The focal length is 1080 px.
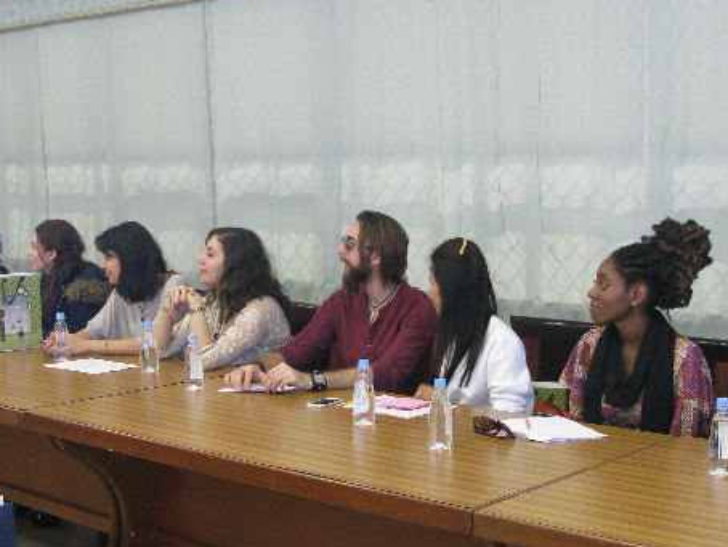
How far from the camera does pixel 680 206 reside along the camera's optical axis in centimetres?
382

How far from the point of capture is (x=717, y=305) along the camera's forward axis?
12.3 ft

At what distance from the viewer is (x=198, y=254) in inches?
222

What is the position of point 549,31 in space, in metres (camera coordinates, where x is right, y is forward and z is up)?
(0.71, 4.15, 0.93)

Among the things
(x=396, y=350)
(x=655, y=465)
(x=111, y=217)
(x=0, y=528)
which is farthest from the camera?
(x=111, y=217)

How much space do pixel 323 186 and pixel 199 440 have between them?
7.92ft

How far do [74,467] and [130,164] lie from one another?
8.52 ft

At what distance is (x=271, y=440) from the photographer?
2.76 metres

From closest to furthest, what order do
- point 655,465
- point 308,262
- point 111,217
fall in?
point 655,465 < point 308,262 < point 111,217

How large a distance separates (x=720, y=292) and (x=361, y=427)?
61.3 inches

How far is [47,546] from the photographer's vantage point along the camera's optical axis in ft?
13.6

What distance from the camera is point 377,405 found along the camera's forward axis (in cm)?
318

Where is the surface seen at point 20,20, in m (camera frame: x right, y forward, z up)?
(-2.02, 6.57, 1.49)

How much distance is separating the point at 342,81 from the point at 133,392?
201cm

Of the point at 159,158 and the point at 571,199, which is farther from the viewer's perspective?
the point at 159,158

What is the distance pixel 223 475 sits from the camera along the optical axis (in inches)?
102

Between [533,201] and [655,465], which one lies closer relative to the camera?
[655,465]

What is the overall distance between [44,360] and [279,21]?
1.98 metres

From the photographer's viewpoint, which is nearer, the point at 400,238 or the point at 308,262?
the point at 400,238

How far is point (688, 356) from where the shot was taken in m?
3.05

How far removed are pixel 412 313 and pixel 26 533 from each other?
6.14 feet

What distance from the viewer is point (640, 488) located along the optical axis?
7.33ft

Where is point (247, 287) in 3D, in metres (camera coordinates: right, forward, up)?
(-0.43, 4.01, -0.05)
